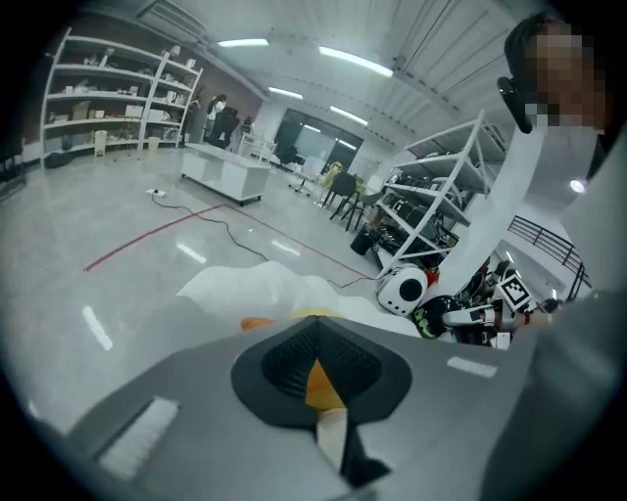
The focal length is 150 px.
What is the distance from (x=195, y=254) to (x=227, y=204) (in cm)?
80.5

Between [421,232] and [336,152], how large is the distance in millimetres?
4793

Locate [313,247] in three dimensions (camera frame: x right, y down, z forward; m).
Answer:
(-0.022, 0.003, 1.439)

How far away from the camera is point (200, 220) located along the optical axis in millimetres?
969

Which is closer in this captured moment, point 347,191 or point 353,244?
point 353,244

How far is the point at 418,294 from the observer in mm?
957

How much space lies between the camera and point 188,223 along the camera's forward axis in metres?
0.88

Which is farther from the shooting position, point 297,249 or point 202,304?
point 297,249

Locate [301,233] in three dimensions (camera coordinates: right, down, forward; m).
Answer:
(-0.160, -0.143, 1.555)

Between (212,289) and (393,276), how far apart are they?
1186mm

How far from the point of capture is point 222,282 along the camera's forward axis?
33.7cm

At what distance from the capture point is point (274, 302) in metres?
0.43

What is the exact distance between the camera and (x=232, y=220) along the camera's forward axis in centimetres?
117.3

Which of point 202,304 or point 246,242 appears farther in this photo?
point 246,242

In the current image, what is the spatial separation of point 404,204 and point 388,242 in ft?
1.74

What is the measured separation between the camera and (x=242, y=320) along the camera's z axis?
0.963 feet

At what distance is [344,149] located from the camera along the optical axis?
468.9cm

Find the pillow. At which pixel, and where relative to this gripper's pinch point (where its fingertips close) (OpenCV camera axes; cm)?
(257, 322), offset (-13.7, 11.2, 17.8)
